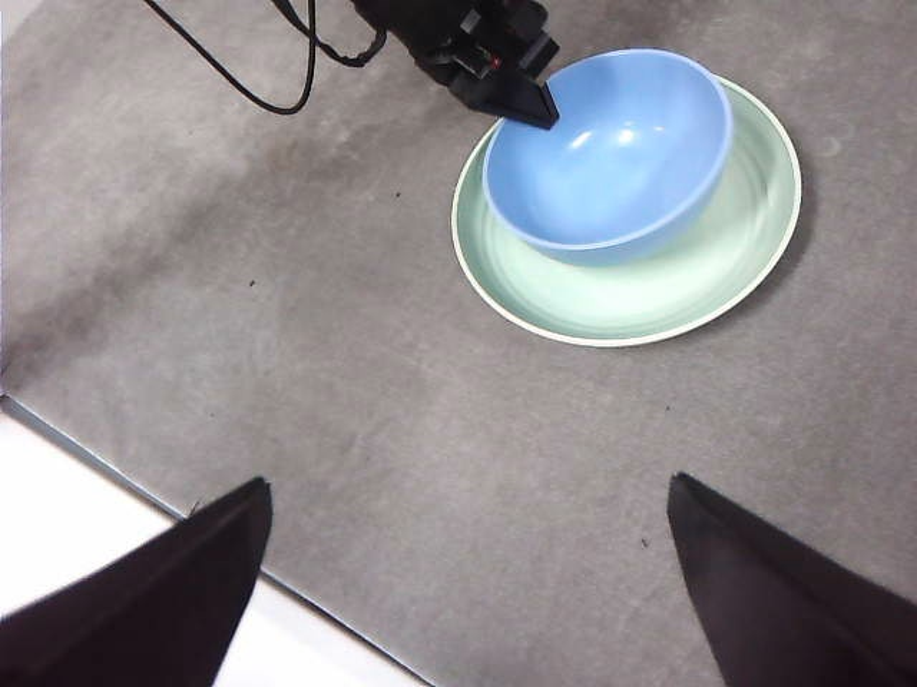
(1) Does the green plate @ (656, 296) lie left or right of the jaws?
Solution: right
(2) How far above or below the gripper's pointing line does the blue bowl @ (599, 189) sit in the in-hand camera?
Solution: 0.5 in up
(3) lateral delta fingertips to the blue bowl
Solution: 3.3 in to the right
